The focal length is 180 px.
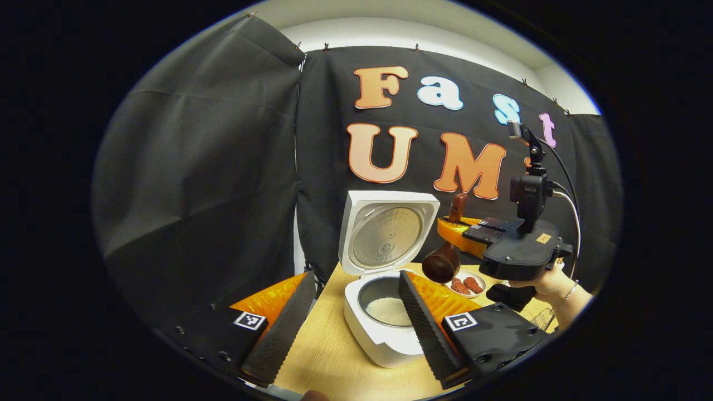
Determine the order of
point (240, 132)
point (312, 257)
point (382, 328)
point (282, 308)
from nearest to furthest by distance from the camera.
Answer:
point (282, 308)
point (382, 328)
point (240, 132)
point (312, 257)

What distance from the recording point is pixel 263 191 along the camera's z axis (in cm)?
65.5

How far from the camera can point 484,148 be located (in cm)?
64.1

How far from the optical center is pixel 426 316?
7.7 centimetres

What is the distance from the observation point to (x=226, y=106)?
0.373m

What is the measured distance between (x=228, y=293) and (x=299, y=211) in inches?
23.58

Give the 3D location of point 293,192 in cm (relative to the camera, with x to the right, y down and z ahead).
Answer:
(-33.0, -5.8, 86.4)

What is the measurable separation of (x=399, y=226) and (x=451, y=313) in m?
0.310

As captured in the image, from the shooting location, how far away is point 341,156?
822mm

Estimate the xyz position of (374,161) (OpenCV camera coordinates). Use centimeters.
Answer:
(7.3, -20.9, 78.4)

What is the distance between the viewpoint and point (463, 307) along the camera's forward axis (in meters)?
0.077

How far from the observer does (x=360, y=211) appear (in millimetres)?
320

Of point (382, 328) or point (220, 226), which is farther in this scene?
point (220, 226)

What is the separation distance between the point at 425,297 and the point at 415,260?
2.793ft

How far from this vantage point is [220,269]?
0.435 m

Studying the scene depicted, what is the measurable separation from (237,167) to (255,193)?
0.146 metres

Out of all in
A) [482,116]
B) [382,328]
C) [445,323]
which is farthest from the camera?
[482,116]

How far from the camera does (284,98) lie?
25.39 inches

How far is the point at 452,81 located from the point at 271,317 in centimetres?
105.4

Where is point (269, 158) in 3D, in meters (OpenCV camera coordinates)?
(-0.370, -0.209, 0.656)

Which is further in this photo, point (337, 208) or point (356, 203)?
point (337, 208)

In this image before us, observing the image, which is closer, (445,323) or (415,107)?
(445,323)

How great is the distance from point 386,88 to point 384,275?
86.7cm
